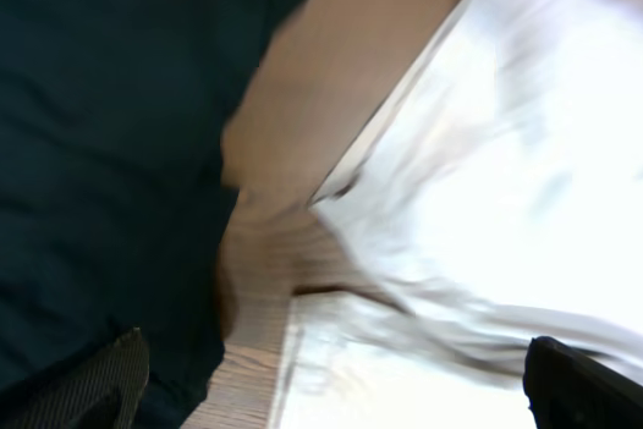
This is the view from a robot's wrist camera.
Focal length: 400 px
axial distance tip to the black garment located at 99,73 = 19.4 centimetres.
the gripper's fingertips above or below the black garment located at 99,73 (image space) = Below.
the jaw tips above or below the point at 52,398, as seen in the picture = Above.
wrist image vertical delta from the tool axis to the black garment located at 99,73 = 4.0 centimetres up.
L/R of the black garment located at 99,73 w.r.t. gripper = Left.
